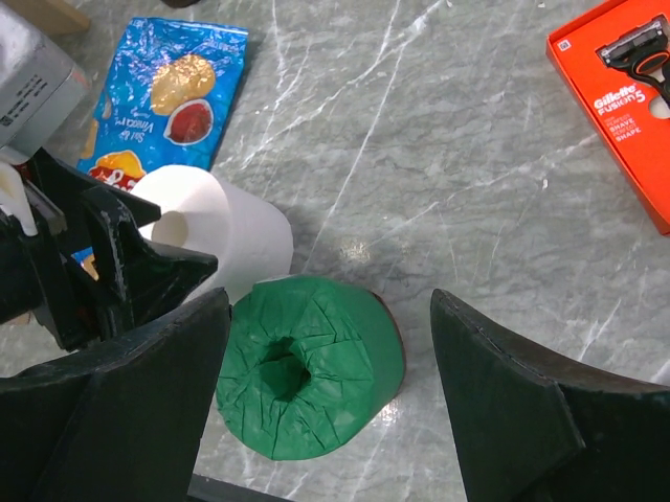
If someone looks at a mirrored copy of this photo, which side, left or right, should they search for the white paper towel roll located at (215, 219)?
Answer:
Right
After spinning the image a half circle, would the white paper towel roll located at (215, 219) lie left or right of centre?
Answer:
Right
